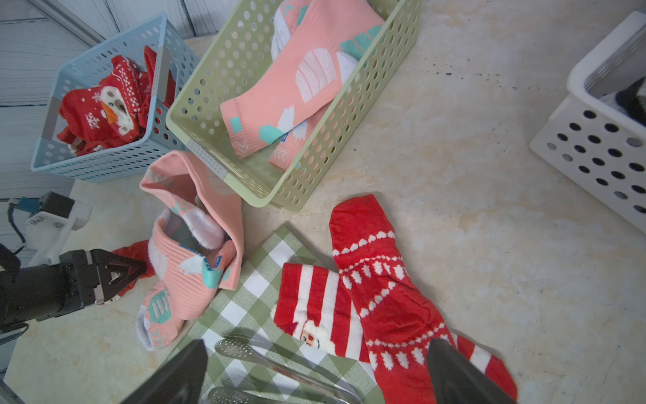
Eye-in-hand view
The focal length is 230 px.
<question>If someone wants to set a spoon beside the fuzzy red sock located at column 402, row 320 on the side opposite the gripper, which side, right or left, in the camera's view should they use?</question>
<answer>right</answer>
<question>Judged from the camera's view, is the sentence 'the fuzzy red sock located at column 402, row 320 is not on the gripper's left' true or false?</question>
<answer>true</answer>
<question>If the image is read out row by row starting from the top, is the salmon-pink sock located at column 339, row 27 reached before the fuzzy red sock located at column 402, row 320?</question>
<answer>yes</answer>
